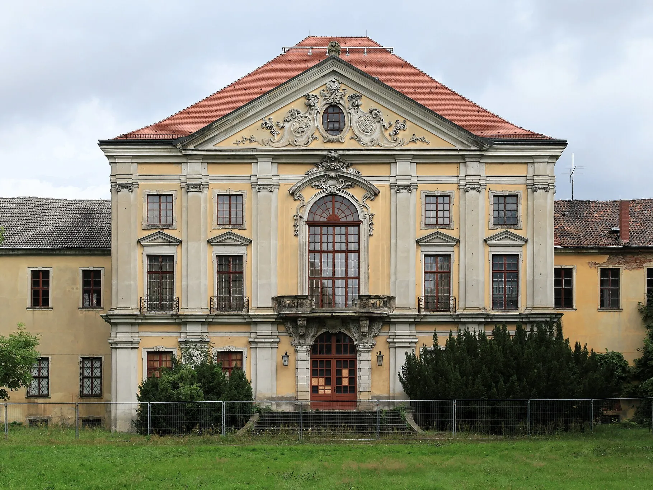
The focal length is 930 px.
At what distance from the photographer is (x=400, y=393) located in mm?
38979

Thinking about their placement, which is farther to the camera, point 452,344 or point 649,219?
point 649,219

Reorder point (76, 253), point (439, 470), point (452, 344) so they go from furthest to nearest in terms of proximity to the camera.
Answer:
point (76, 253) > point (452, 344) > point (439, 470)

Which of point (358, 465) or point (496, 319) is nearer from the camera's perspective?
point (358, 465)

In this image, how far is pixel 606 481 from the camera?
2498cm

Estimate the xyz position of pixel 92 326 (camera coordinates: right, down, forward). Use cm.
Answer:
(-1065, 369, 4261)

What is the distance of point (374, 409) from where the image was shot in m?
38.0

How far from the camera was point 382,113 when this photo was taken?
1567 inches

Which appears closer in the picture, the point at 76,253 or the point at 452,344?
the point at 452,344

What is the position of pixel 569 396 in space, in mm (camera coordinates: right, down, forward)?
(9126, 5676, 34938)

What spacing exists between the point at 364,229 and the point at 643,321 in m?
13.8

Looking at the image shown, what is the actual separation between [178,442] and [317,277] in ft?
36.7

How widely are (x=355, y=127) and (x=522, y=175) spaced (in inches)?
294

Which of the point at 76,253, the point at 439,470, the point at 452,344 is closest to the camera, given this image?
the point at 439,470

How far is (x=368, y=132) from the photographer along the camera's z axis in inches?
1565

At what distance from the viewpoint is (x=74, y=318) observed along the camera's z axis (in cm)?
4271

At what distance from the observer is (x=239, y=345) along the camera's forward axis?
1552 inches

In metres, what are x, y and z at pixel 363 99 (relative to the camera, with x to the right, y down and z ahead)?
(1.58, -6.21, 39.77)

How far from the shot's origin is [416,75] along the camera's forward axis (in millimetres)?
43316

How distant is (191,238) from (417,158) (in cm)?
1020

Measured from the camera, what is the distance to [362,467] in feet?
87.2

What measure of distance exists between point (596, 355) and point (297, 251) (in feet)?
42.6

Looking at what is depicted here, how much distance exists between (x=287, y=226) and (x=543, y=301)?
11.3 m
